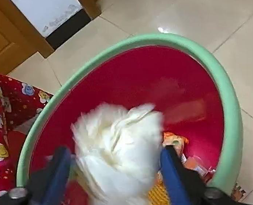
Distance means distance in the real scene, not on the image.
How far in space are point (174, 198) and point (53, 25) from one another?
62.00 inches

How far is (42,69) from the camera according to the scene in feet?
4.820

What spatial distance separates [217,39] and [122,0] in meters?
0.905

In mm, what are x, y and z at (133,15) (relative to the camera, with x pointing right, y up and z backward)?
(50, 563, -1371)

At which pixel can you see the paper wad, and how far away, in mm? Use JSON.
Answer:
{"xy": [119, 162], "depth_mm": 134}

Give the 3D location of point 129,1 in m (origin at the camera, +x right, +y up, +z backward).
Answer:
(0.026, 0.732, -1.509)

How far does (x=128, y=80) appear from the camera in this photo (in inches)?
11.97

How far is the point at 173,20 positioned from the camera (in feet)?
3.802

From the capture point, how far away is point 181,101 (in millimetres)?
309

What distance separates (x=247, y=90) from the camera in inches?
28.77

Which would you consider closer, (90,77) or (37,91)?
(90,77)

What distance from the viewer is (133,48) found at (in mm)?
265

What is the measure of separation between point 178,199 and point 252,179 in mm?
613

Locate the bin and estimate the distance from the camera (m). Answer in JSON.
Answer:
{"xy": [230, 95], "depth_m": 0.157}

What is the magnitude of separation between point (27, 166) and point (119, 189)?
15.2 centimetres

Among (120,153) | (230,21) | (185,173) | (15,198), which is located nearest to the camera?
(15,198)

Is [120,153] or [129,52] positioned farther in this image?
[129,52]

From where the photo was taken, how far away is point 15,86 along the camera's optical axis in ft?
1.513

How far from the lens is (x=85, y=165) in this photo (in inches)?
5.34
